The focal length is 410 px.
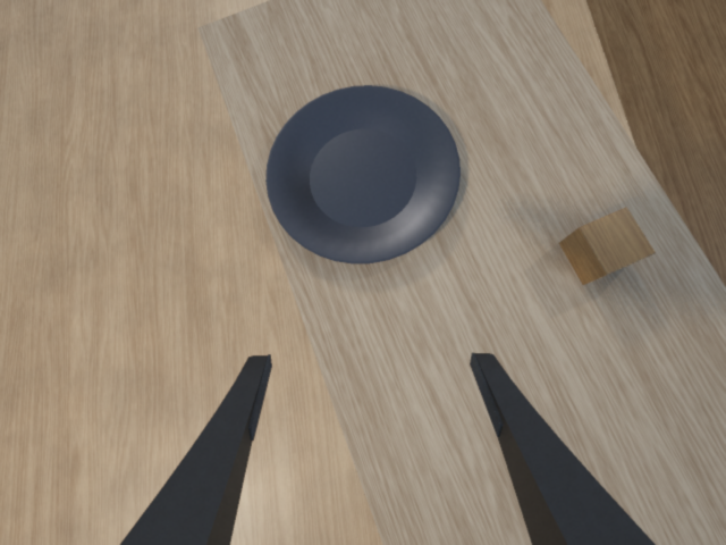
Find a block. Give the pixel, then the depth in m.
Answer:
(606, 245), 0.347 m

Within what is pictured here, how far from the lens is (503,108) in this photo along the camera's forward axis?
0.435 metres

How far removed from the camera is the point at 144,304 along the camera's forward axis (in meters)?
0.411

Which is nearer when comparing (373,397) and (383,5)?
(373,397)

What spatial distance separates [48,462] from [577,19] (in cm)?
70.7

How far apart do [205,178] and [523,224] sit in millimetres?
334

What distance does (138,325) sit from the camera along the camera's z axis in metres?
0.406

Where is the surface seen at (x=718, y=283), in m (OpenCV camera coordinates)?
(0.329, 0.010, 0.378)

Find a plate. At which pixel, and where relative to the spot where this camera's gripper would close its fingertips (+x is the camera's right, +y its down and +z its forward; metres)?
(363, 174), offset (-0.003, -0.134, 0.272)

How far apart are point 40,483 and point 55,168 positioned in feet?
1.060

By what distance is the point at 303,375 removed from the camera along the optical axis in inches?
15.12

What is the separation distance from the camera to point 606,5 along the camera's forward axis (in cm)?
121.9

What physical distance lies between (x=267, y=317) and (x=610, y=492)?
1.111 ft

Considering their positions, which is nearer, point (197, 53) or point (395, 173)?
point (395, 173)

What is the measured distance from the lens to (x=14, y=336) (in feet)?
1.353

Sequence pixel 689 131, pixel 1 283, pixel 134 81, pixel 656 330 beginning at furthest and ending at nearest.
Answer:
pixel 689 131, pixel 134 81, pixel 1 283, pixel 656 330

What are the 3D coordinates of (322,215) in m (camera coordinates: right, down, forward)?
(-0.041, -0.058, 0.415)

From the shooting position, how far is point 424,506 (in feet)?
1.151

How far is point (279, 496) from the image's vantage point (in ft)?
1.184
